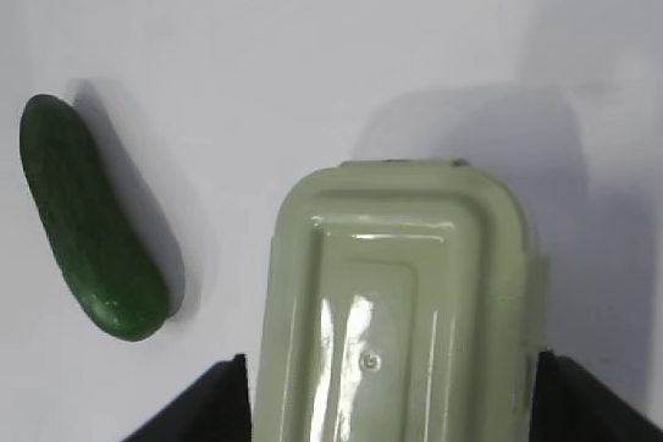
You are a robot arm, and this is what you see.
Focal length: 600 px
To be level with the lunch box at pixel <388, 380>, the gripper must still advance 7cm.
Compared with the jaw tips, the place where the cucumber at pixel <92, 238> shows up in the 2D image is higher.
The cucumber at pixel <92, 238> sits 31cm from the camera.
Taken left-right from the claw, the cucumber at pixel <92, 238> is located 15cm to the left.
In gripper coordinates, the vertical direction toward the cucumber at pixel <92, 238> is down.
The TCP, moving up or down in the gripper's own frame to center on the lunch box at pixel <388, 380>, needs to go 4cm down.
